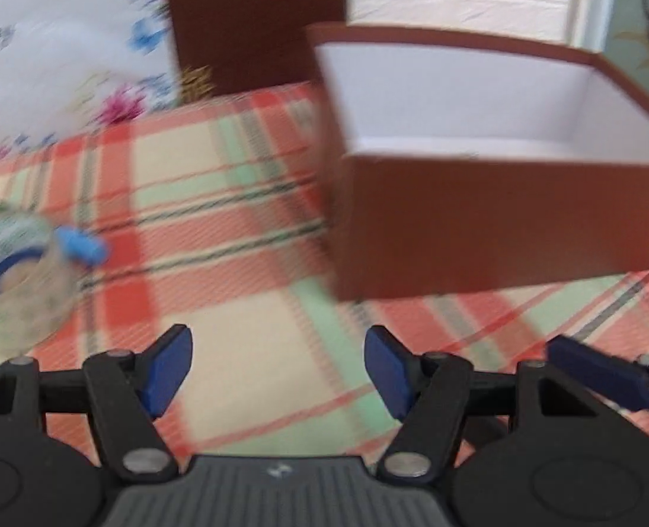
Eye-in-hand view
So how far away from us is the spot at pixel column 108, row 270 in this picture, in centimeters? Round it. 26 centimeters.
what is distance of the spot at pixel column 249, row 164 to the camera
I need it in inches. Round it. 14 inches.
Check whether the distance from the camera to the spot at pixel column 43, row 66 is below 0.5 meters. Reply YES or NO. YES.
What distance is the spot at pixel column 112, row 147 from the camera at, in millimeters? 362 millimeters.
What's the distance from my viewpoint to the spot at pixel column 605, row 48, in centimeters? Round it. 72 centimeters.
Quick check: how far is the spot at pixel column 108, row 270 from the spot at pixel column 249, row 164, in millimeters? 146 millimeters.
